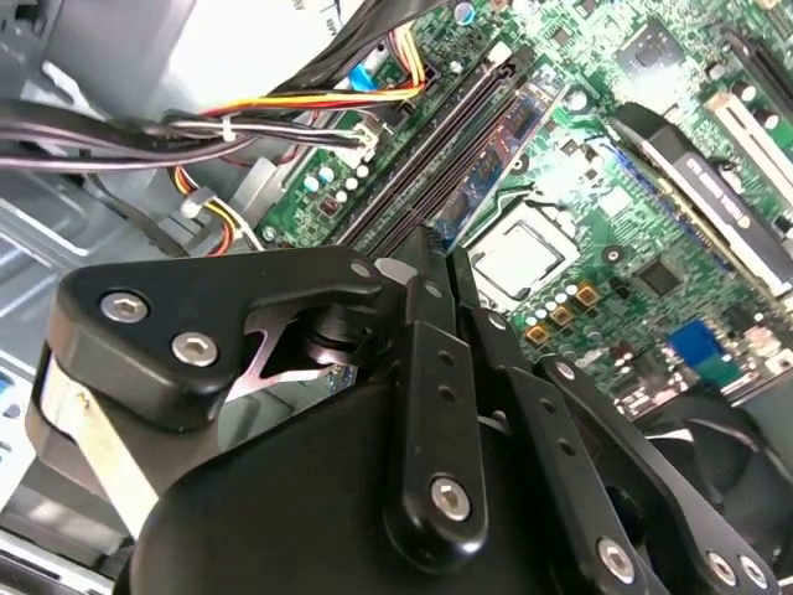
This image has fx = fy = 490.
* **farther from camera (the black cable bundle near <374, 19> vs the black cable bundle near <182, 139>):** the black cable bundle near <182, 139>
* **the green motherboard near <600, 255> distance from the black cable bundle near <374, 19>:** 6.8 inches
